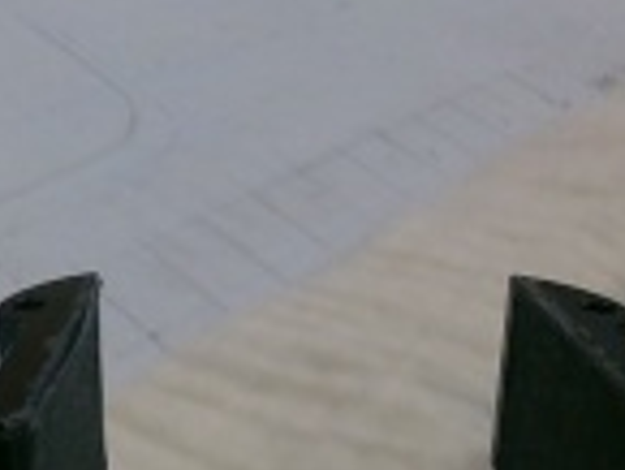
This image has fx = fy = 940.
larger camera distance pixel (239, 84) or pixel (575, 398): Pixel (239, 84).
closer: pixel (566, 424) or pixel (187, 321): Pixel (566, 424).
pixel (234, 2) distance from viewpoint: 34.3 centimeters.
pixel (601, 424) vs pixel (609, 2) farther: Pixel (609, 2).
pixel (187, 321)–pixel (234, 2) distance: 17.1 centimeters.
